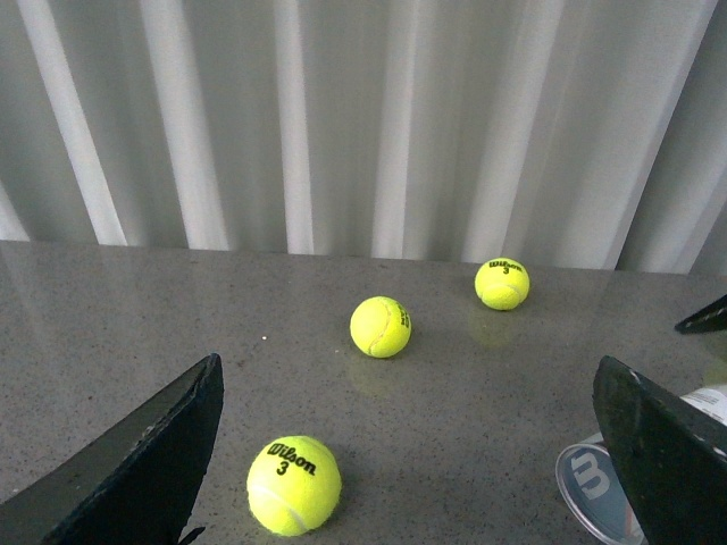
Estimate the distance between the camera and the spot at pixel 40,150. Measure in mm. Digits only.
641
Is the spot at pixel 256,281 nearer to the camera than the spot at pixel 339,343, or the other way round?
spot at pixel 339,343
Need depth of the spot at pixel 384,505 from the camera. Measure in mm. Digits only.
358
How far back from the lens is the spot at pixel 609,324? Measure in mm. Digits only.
595
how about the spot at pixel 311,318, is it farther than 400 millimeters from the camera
yep
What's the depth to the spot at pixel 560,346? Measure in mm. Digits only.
547
